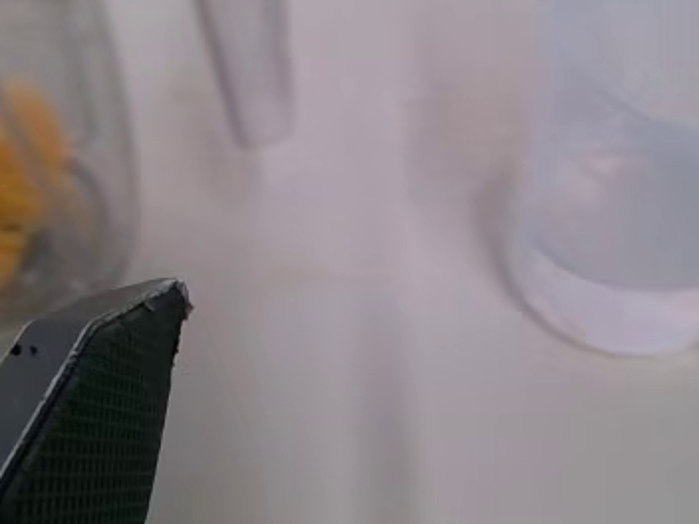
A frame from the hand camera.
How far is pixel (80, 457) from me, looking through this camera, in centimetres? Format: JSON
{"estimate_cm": 6.9}
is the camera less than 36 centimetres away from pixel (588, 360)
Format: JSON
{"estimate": true}
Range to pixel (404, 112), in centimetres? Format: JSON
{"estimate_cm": 32.8}
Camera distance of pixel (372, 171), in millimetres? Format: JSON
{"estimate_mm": 308}
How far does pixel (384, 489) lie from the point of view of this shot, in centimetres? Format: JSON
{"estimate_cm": 23.4}
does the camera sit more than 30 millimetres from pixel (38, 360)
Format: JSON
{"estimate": true}
